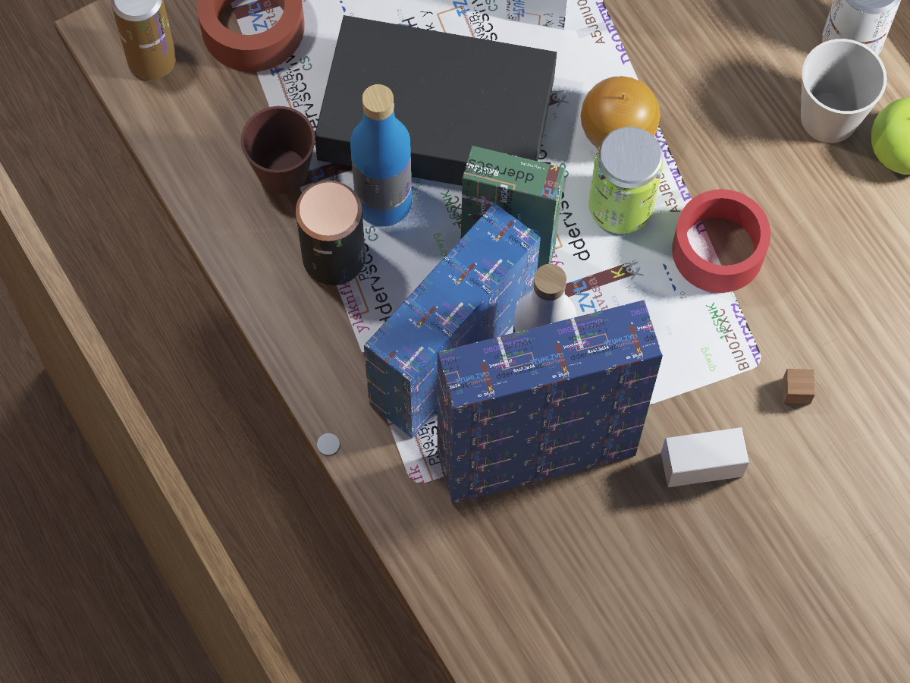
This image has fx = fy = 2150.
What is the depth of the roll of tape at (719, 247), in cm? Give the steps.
True span ≈ 10.7 cm
Edges: (709, 290), (734, 190)
Span in pixels = √((734 − 709)² + (290 − 190)²) = 103 px
Distance = focal length × true span / span in pixels = 2150 × 10.7 / 103 = 223.3 cm
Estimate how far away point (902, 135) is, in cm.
223.2
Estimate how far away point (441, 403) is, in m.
1.99
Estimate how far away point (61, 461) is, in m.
3.08
